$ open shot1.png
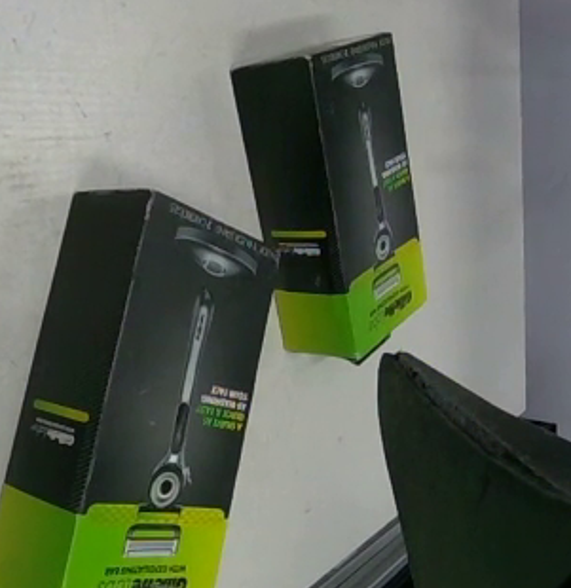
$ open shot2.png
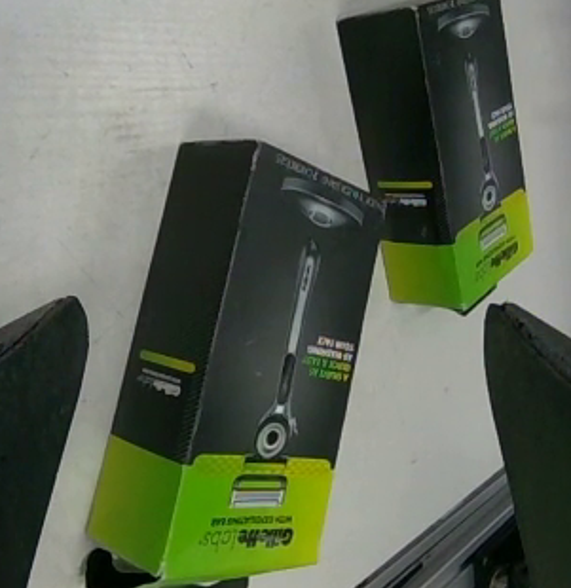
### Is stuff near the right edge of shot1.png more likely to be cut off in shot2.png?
yes

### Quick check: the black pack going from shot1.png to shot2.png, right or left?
right

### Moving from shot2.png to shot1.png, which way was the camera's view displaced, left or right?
right

